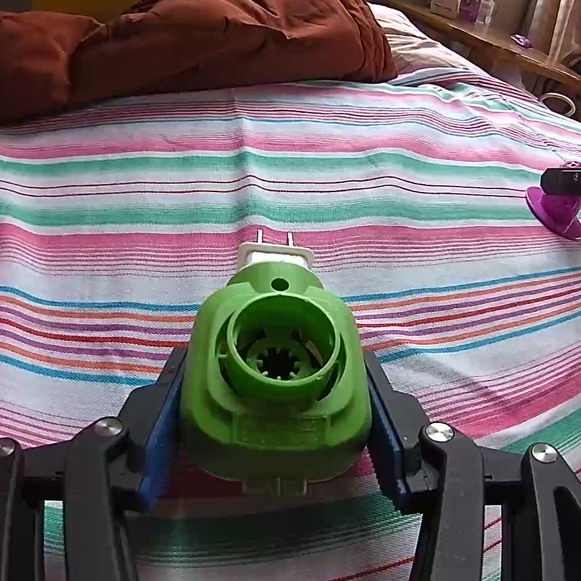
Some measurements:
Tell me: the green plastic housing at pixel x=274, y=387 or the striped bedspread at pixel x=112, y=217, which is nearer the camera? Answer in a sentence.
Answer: The green plastic housing is nearer the lens.
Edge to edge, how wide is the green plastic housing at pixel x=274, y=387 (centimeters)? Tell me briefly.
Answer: Best guess: 4.7 cm.
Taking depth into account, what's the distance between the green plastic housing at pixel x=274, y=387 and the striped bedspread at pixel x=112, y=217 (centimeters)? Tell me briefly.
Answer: Estimated: 12.8 cm.
